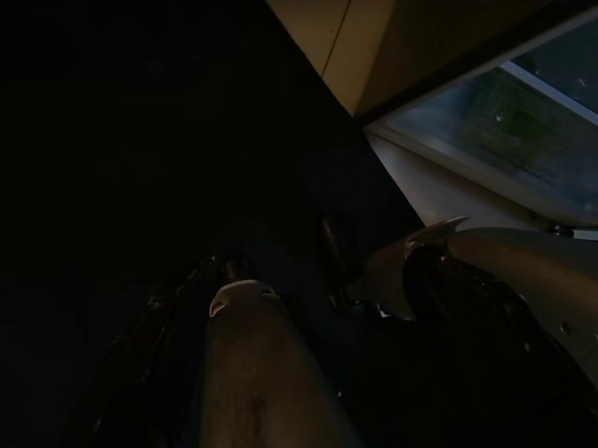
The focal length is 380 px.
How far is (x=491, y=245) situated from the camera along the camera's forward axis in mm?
300

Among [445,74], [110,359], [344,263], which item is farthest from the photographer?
[344,263]

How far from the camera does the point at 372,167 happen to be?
732 millimetres

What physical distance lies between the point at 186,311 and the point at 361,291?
604 millimetres

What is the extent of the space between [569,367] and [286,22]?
2.511ft

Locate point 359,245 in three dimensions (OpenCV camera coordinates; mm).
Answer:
(111, 43, 720)

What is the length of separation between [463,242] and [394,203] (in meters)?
0.41

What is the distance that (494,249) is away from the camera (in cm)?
29.2

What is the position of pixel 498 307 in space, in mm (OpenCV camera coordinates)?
(42, 18, 80)

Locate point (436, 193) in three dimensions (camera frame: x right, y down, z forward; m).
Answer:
(0.278, -0.061, 0.765)

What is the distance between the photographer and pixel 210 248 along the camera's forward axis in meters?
0.66

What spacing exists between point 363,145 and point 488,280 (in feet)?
2.19

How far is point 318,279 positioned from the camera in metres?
0.69

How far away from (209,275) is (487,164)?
0.74 m

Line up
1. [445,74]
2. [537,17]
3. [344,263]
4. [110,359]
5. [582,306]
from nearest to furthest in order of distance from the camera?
[110,359]
[582,306]
[537,17]
[445,74]
[344,263]

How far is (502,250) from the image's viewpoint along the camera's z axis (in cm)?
28.3

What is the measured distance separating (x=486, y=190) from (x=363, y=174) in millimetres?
290

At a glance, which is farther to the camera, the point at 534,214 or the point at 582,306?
the point at 534,214

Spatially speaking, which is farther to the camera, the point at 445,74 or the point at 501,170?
the point at 501,170

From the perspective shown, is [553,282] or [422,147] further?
[422,147]

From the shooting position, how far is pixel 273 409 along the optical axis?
0.496 ft

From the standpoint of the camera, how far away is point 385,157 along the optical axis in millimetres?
739

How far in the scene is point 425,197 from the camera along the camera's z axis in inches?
29.86
